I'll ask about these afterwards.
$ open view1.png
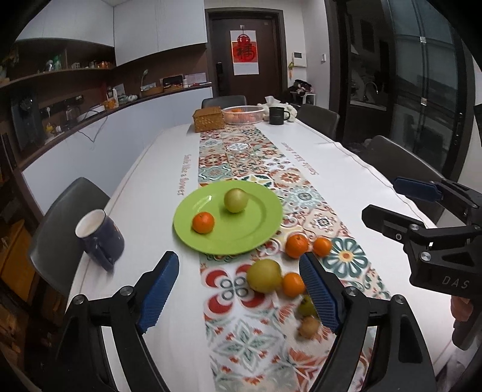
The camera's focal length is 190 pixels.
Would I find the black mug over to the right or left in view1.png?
left
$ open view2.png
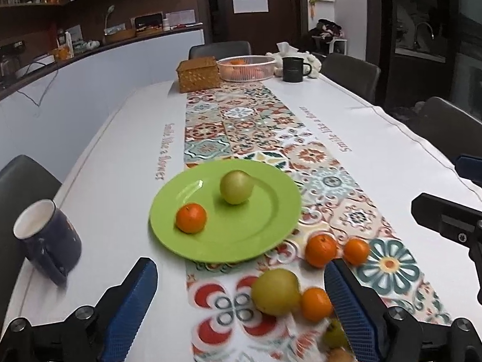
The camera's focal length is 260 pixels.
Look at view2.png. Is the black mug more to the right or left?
left
